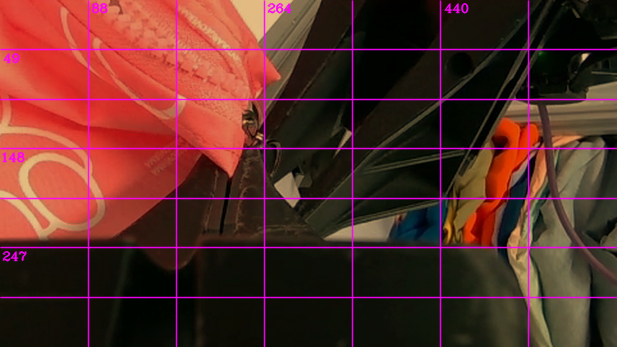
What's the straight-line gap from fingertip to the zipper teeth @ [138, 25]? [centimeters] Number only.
4.7
